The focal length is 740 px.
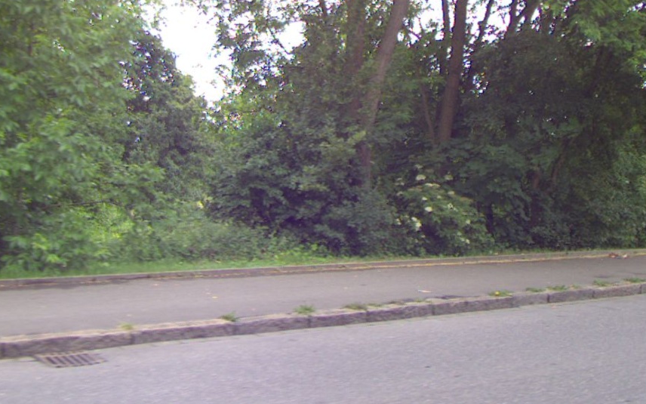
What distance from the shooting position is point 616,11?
13976mm

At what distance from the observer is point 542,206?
1724cm

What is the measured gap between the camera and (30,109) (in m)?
9.76

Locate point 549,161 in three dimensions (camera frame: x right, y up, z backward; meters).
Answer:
(4.90, 0.87, -17.22)

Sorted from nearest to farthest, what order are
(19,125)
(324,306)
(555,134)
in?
(324,306) → (19,125) → (555,134)

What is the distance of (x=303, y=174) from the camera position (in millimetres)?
12756

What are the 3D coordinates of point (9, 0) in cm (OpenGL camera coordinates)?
(-403, 250, -909)

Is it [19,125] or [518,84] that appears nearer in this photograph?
[19,125]

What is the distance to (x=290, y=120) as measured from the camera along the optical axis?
13.5 metres

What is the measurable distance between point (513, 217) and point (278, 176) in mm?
6679

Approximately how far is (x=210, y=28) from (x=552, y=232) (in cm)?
878

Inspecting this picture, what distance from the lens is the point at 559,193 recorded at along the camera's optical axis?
17.8m

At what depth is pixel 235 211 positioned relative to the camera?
1371 cm

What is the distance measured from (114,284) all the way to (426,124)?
9.41 metres

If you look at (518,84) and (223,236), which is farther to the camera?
(518,84)

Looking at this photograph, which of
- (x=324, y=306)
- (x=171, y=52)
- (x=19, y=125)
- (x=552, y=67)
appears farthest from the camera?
(x=171, y=52)

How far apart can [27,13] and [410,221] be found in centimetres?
768

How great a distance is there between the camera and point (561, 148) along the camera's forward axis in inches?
687

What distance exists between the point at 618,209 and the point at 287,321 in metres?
11.5

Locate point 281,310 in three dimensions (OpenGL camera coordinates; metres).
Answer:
(-0.46, -1.13, -8.03)

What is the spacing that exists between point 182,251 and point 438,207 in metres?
5.07

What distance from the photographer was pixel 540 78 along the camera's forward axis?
16906 millimetres

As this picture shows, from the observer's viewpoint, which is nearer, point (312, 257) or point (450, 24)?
point (312, 257)
